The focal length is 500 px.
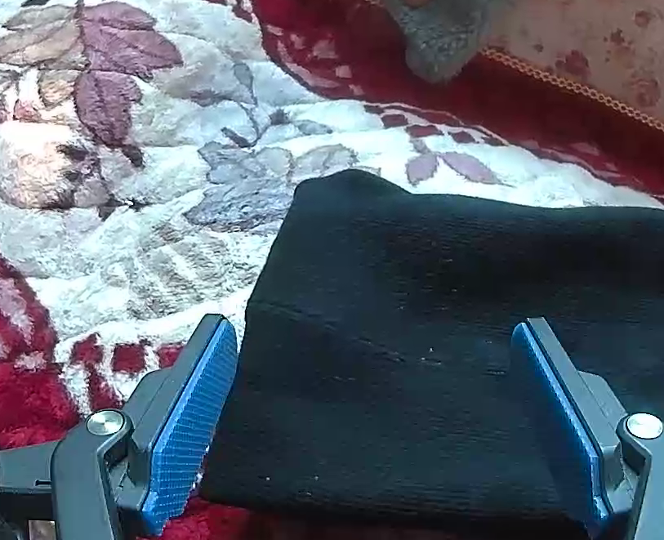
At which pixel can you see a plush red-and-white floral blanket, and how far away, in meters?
[69, 129], 0.297 meters

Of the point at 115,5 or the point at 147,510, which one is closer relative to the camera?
the point at 147,510

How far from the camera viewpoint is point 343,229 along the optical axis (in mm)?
194

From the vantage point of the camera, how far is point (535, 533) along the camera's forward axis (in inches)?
5.11

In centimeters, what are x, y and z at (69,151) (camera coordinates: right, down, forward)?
(-17.6, -7.3, 29.4)

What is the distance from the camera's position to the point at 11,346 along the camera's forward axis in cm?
23.9

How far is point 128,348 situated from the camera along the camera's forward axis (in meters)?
0.24

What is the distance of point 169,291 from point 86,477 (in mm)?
206

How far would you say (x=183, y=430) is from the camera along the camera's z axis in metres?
0.09

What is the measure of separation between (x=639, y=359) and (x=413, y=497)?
98mm

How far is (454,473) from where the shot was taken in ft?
0.45

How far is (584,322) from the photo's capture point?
0.17 metres

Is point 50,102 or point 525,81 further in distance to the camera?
point 525,81

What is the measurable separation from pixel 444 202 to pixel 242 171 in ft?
0.64

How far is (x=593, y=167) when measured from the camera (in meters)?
0.38

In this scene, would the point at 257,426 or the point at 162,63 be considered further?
the point at 162,63

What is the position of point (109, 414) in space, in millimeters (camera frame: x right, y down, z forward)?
(-41, 28, 84)

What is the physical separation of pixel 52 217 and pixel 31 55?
126 mm
